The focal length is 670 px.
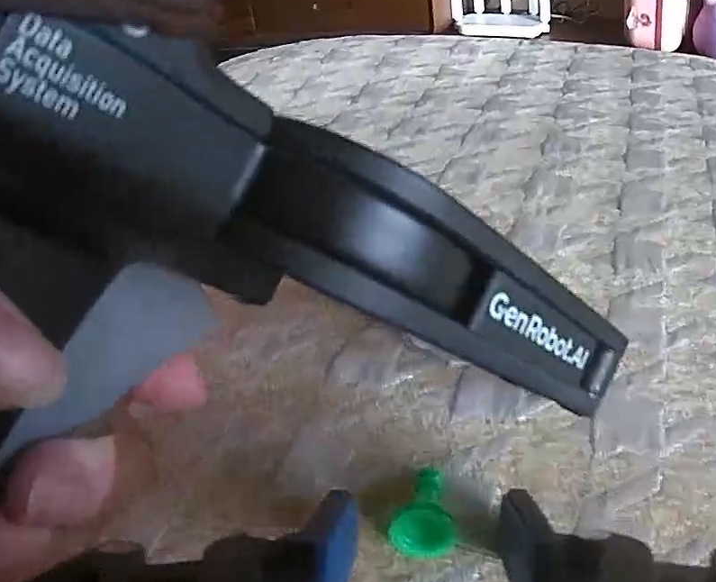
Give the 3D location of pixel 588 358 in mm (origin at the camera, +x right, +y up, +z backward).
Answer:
(43, -12, -119)

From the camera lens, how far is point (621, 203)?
28.4 cm

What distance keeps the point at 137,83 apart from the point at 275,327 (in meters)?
0.169

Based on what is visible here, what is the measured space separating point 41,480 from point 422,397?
0.126 m

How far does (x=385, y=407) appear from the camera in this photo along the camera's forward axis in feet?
0.673

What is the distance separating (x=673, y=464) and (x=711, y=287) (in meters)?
0.091

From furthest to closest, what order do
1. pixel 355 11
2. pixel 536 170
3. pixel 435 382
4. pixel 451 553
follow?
pixel 355 11 > pixel 536 170 > pixel 435 382 > pixel 451 553

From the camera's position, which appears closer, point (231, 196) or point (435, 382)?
point (231, 196)

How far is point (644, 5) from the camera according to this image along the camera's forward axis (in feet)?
4.403

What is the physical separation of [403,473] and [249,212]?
11.2 cm

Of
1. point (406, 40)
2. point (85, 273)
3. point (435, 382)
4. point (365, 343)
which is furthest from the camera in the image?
point (406, 40)

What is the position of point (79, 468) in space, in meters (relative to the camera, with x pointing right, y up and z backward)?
(-0.051, -0.031, -0.112)

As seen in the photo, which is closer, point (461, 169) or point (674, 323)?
point (674, 323)

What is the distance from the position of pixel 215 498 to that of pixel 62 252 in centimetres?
10.6

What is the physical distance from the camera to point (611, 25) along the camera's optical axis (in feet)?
5.230

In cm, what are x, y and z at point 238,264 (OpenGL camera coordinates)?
(-1.8, 0.4, -10.1)

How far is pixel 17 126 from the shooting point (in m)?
0.076

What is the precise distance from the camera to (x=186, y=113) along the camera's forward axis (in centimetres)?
8.6

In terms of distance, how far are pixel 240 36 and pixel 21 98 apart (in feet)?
6.749

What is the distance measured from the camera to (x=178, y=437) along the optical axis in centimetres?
20.7

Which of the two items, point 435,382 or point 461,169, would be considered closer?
point 435,382

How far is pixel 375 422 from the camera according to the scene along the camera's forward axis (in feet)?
0.659

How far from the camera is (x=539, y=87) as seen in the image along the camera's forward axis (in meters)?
0.409
